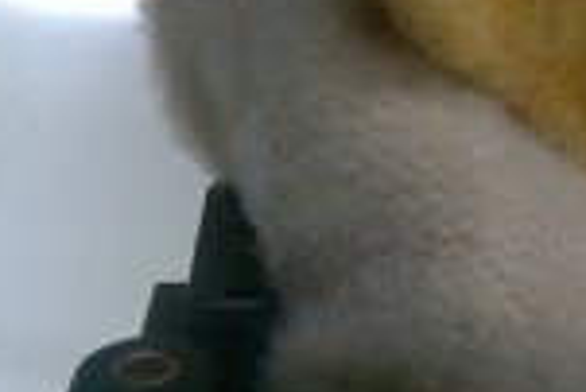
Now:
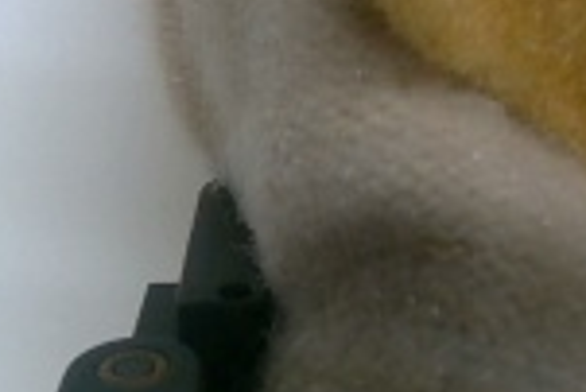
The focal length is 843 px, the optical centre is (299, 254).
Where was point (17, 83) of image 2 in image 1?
[30, 215]
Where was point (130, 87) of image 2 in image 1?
[100, 214]
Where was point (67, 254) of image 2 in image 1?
[64, 319]
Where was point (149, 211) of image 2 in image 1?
[114, 290]
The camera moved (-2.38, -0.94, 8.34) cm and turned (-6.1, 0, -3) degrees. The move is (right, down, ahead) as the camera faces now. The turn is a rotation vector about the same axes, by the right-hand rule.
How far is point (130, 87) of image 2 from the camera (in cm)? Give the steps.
In image 1: (100, 214)
Lens distortion: small
Corrected for the turn = (100, 214) rotated by (6.1, 0, 3) degrees = (102, 113)
Parallax in x = 102 - 130 = -28 px
Pixels from centre = 102 - 299 = -197 px
Depth = (focal length * move right - pixels from centre * move ahead) / parallax = (843 * (-2.38) - (-197) * 8.34) / (-28) = (-2006.34 - (-1642.98)) / (-28) = -363.36 / (-28) = 13.0 cm
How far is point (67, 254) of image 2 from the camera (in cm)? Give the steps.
In image 1: (64, 319)
Lens distortion: small
Corrected for the turn = (64, 319) rotated by (6.1, 0, 3) degrees = (64, 217)
Parallax in y = 217 - 254 = -37 px
Pixels from centre = 217 - 254 = -37 px
Depth = (focal length * move down - pixels from centre * move ahead) / parallax = (843 * (-0.94) - (-37) * 8.34) / (-37) = (-792.42 - (-308.58)) / (-37) = -483.84 / (-37) = 13.1 cm
